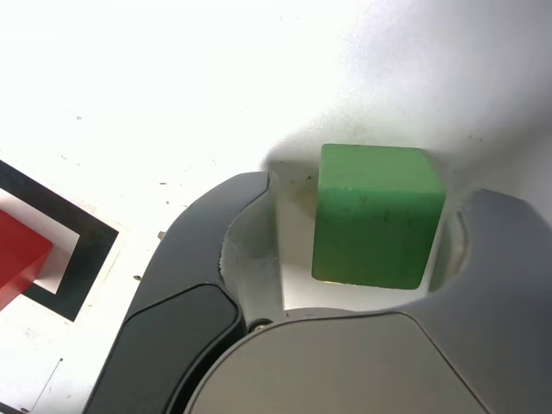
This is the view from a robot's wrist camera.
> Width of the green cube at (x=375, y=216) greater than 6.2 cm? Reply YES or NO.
NO
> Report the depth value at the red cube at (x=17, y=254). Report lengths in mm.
approximately 179 mm
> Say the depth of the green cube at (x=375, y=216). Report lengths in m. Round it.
approximately 0.10 m
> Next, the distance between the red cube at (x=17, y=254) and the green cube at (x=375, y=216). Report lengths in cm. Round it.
approximately 19 cm
